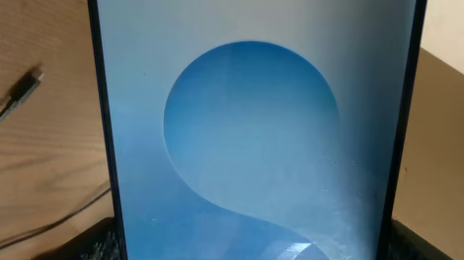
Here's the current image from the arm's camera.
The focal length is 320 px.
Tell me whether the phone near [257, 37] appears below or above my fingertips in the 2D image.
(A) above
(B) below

A

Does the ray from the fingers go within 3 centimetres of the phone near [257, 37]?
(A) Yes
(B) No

B

